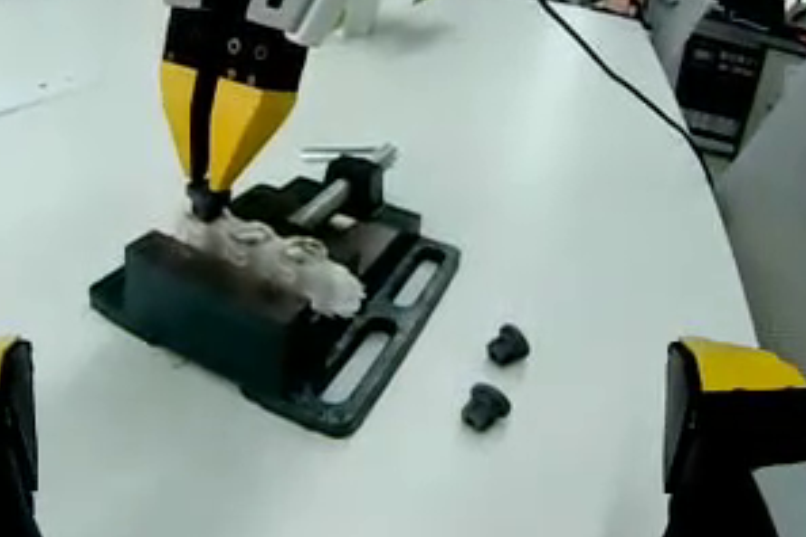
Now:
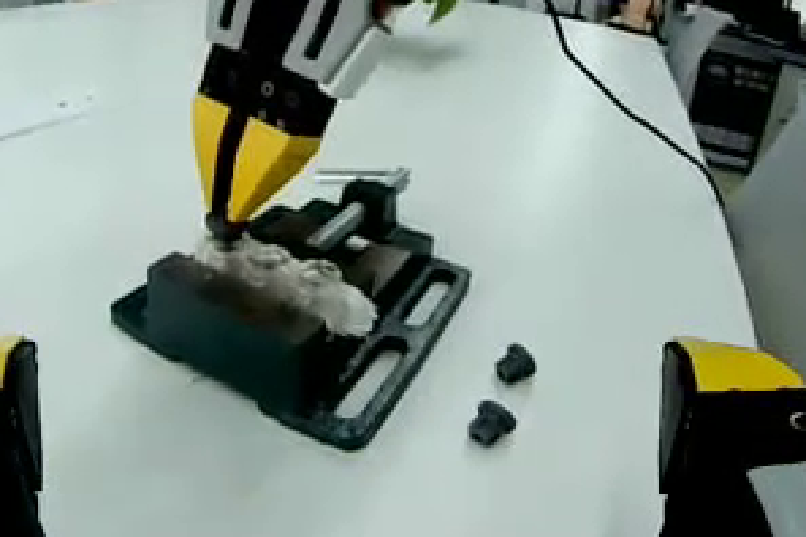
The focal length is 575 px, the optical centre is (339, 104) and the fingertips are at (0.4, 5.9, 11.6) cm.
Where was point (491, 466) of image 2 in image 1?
[485, 452]
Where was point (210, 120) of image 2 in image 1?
[178, 86]
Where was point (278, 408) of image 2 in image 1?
[262, 392]
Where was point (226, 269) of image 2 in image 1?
[207, 248]
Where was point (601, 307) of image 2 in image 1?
[594, 287]
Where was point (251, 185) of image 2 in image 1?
[228, 151]
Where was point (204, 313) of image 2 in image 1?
[184, 293]
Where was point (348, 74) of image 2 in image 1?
[315, 19]
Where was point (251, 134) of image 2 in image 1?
[222, 95]
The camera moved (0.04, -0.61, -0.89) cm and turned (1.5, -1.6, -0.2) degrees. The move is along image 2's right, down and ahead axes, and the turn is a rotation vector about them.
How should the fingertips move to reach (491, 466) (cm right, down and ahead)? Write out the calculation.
In image 1: (485, 452)
Lens distortion: too large to triangulate
Estimated depth ≈ 19.3 cm
Right of the camera ≈ 6.1 cm
Down from the camera ≈ 14.7 cm
From the fingertips = (right, down, depth) − fingertips = (6.1, 14.7, 19.3) − (0.4, 5.9, 11.6) = (5.7, 8.8, 7.7) cm
Between the fingers? no
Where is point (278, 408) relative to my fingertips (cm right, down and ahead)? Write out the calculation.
In image 1: (262, 392)
Lens distortion: too large to triangulate
Estimated depth ≈ 20.7 cm
Right of the camera ≈ -2.5 cm
Down from the camera ≈ 12.2 cm
From the fingertips = (right, down, depth) − fingertips = (-2.5, 12.2, 20.7) − (0.4, 5.9, 11.6) = (-2.9, 6.3, 9.1) cm
Between the fingers? no
